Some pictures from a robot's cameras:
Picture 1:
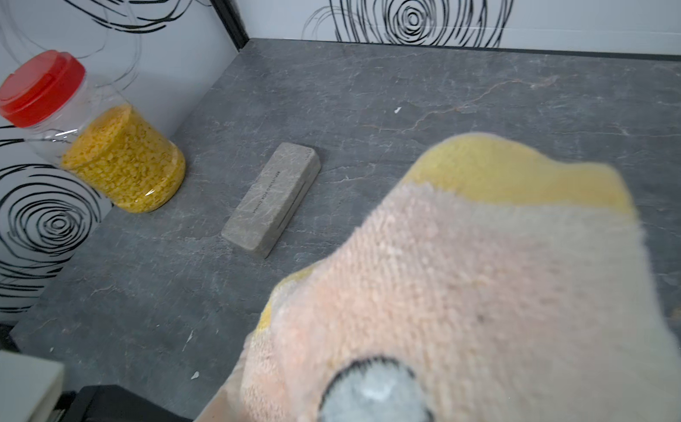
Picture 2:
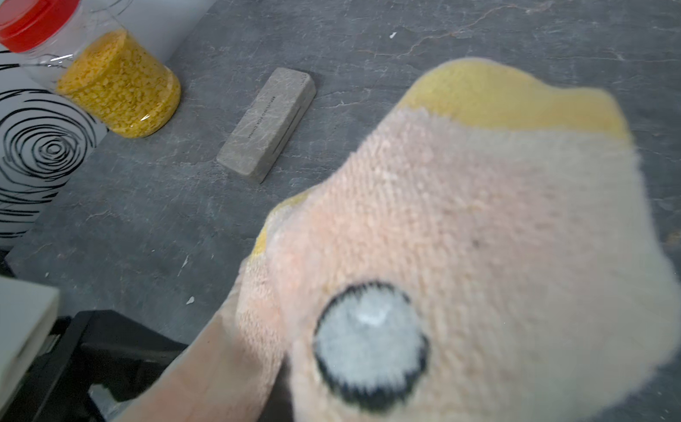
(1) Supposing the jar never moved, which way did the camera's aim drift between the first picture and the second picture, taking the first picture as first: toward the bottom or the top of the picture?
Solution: the bottom
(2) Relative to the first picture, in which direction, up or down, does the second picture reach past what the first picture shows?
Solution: down
